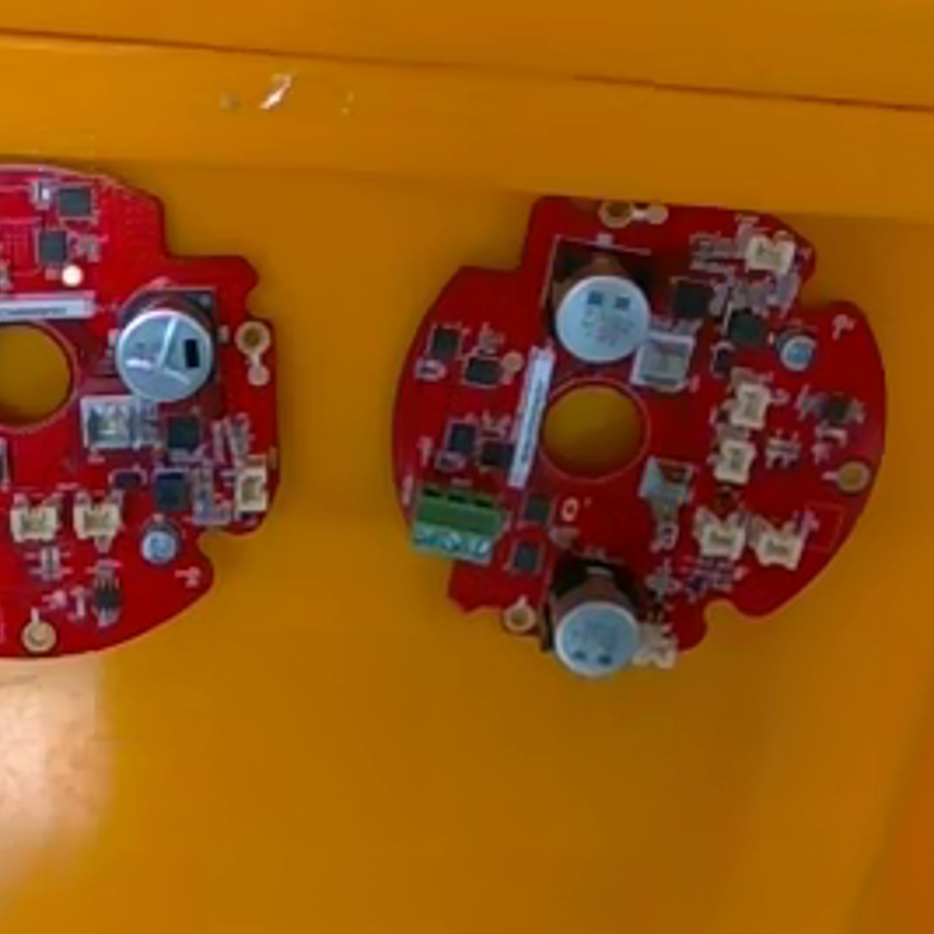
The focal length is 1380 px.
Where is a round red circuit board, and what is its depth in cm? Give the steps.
Location: (750, 442)
Edges: (397, 437), (883, 437)
Size in pixels = 883 − 397 = 486 px
Real size ≈ 9.0 cm
Depth = focal length × real size / size in pixels = 1380 × 9.0 / 486 = 25.6 cm
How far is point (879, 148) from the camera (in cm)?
18.2
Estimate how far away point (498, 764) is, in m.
0.295
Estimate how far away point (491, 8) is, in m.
0.171
